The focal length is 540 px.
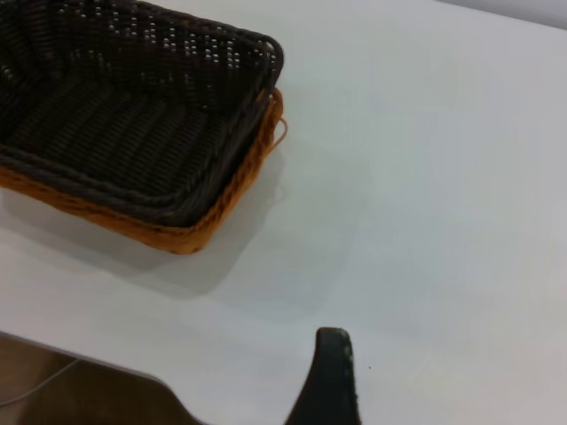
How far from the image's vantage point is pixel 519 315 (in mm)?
514

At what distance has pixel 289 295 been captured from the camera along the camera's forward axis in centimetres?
51.3

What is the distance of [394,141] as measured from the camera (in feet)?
2.021

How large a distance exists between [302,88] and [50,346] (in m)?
0.394

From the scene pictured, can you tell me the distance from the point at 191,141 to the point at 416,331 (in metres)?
0.285

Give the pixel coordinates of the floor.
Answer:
(70, 389)

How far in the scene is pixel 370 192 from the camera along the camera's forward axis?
57.8 centimetres

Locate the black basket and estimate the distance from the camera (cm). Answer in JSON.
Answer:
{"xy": [114, 114], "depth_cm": 56.4}

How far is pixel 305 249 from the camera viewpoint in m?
0.538

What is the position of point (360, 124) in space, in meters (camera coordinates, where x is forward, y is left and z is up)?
(0.627, -0.089, 0.102)

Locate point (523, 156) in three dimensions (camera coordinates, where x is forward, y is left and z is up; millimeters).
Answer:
(613, -268, 63)

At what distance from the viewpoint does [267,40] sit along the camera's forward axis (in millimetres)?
473

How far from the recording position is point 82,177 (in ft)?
1.301

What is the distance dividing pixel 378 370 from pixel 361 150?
24.6 centimetres

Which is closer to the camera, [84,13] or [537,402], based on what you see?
[537,402]

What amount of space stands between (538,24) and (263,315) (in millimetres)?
553

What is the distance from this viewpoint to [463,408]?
0.467 m

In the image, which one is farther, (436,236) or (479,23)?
(479,23)

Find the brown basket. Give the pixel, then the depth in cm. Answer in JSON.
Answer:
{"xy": [168, 232], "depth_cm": 43.9}
